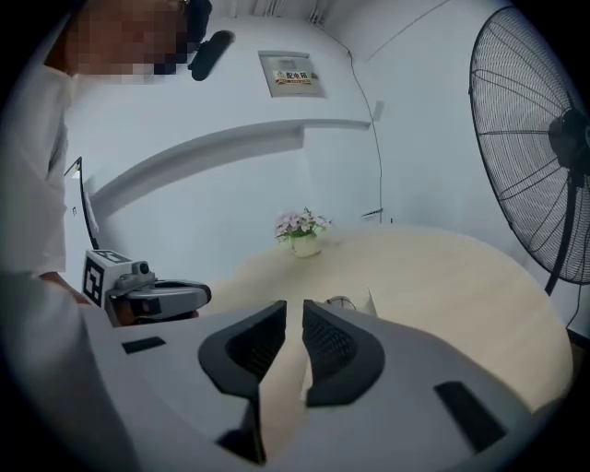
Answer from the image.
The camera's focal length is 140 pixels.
Estimate the camera's range to the spot at column 300, row 288. Measure in metres. Tell me briefly.
Answer: Around 0.344 metres.
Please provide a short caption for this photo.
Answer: A gripper facing a round table indoors
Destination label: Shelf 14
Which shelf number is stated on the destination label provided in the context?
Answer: Shelf 14
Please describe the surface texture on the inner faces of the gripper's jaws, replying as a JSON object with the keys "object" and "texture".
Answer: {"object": "gripper jaws", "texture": "dotted or finely bumpy"}
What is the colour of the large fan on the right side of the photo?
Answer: Black
Depth estimate for the spot at column 261, row 235, please. Measure in metres. Tell me briefly.
Answer: About 1.016 metres.
